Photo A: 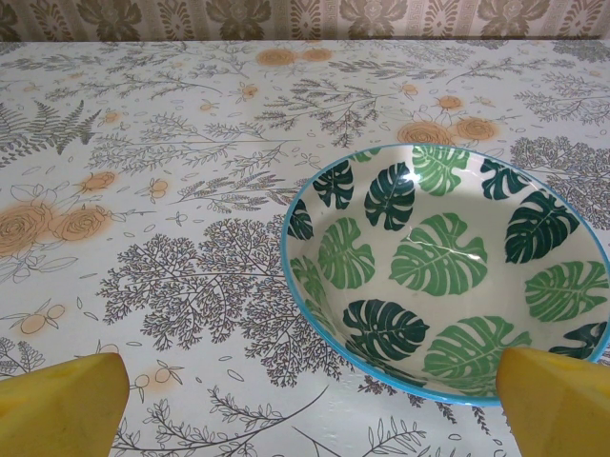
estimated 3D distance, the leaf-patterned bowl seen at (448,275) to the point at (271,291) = 3.5 in
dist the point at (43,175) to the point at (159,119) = 3.7 in
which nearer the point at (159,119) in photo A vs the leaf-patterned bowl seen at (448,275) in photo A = The leaf-patterned bowl seen at (448,275) in photo A
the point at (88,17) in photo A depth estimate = 15.9 in
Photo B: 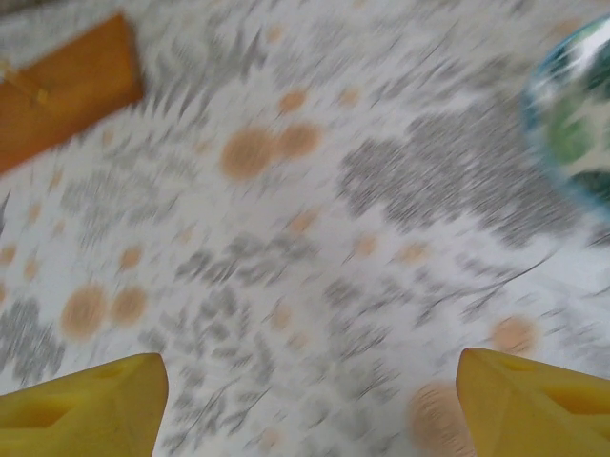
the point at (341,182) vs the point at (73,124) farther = The point at (73,124)
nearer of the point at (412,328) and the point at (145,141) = The point at (412,328)
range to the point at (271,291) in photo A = 7.6 in
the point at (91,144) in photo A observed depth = 11.2 in
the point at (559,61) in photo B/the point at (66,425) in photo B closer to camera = The point at (66,425) in photo B
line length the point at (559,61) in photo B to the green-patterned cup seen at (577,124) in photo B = 1.5 in
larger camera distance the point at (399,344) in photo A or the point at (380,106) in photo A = The point at (380,106) in photo A
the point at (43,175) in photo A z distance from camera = 10.2 in
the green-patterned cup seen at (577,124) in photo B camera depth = 8.0 in
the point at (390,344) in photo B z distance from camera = 8.1 in
